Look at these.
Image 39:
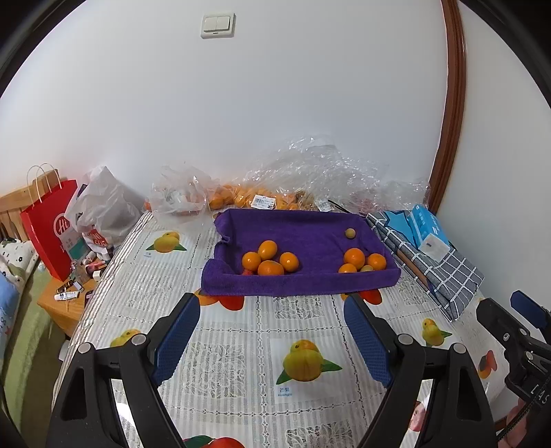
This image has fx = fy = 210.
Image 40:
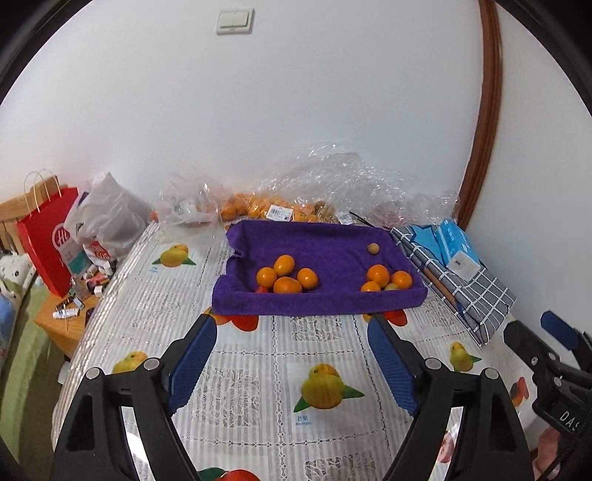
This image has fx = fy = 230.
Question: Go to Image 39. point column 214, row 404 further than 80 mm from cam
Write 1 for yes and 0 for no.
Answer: 1

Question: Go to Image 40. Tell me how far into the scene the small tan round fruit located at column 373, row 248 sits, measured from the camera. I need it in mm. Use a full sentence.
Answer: The distance between the lens and the small tan round fruit located at column 373, row 248 is 467 mm.

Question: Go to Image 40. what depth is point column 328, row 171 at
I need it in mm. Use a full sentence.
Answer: The camera is separated from point column 328, row 171 by 561 mm.

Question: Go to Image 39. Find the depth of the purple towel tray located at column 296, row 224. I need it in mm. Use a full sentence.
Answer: The purple towel tray located at column 296, row 224 has a depth from the camera of 496 mm.

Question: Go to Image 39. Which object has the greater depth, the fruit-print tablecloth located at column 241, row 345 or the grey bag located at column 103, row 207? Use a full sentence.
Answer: Of the pair the fruit-print tablecloth located at column 241, row 345 and the grey bag located at column 103, row 207, the one farther out is the grey bag.

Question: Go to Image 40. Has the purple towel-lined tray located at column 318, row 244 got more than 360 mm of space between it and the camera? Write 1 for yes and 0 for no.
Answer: 1

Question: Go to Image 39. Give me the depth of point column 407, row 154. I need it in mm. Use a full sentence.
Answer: The range from the camera to point column 407, row 154 is 578 mm.

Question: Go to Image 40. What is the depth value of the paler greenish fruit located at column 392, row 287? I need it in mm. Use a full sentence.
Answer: The distance between the camera and the paler greenish fruit located at column 392, row 287 comes out to 365 mm.

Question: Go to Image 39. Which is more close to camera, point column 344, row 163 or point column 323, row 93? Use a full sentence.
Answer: Comparing point column 344, row 163 and point column 323, row 93, the smaller distance from the camera belongs to point column 323, row 93.

